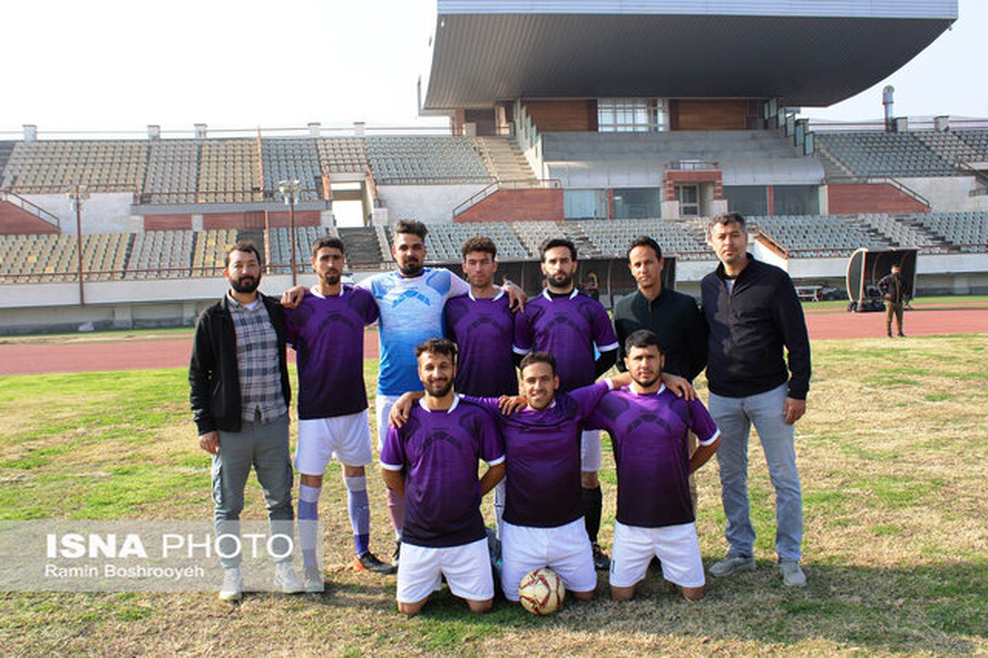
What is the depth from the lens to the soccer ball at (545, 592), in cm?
463.3
